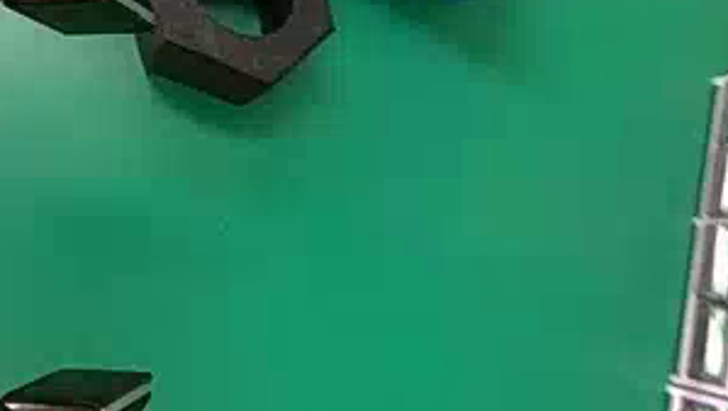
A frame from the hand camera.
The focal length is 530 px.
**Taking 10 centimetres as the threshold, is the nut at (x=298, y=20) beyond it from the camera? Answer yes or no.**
yes

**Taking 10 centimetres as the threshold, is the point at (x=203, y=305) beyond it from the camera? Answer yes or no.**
yes

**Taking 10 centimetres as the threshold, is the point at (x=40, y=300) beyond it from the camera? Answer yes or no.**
yes

